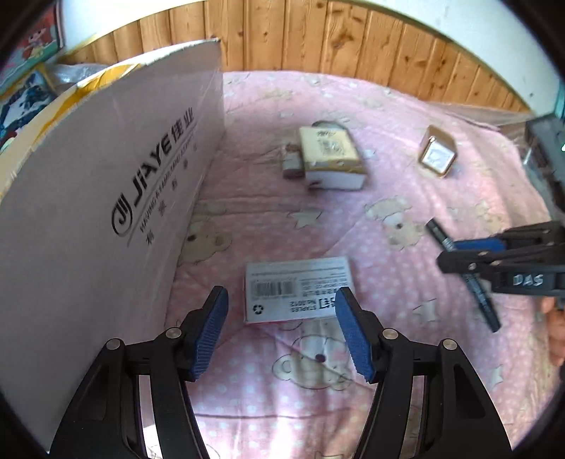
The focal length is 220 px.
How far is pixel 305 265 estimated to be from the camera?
0.14m

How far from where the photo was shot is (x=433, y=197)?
0.20m

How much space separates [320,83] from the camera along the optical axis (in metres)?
0.37

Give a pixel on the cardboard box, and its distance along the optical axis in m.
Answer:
(106, 211), 0.065 m

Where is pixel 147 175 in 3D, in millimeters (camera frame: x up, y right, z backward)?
(30, -67, -93)

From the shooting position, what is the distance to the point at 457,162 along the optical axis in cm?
25.8

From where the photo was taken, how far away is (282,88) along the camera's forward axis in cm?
34.0

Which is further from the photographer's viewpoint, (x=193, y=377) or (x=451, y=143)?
(x=451, y=143)

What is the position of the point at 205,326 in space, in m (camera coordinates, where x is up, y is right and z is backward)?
(-0.038, -0.030, -0.080)

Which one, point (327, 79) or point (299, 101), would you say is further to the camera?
point (327, 79)

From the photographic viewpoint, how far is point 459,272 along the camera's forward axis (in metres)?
0.13

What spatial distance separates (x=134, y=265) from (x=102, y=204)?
0.04m

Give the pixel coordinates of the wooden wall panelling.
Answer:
[318, 39]

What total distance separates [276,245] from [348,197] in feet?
0.27

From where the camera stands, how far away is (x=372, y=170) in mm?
215

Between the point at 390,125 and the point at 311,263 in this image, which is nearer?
the point at 311,263

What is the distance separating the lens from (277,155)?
219 millimetres

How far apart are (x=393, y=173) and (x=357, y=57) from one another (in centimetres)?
38.4

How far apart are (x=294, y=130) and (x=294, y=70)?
12.24 inches
